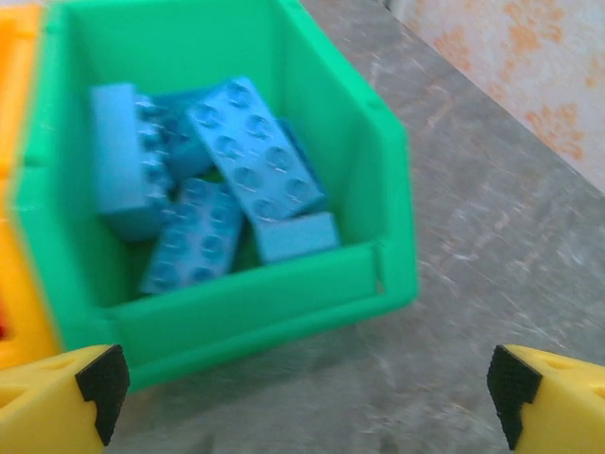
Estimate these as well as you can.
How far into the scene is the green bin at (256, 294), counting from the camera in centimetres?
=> About 12.5 centimeters.
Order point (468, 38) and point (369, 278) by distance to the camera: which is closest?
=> Point (369, 278).
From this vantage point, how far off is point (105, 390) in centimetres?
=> About 8.4 centimeters.
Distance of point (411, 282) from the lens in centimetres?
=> About 13.9 centimeters.
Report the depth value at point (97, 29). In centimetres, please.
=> About 18.5 centimeters.
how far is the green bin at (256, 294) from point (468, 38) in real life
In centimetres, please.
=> About 35.1 centimeters.
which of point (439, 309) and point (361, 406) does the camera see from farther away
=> Point (439, 309).
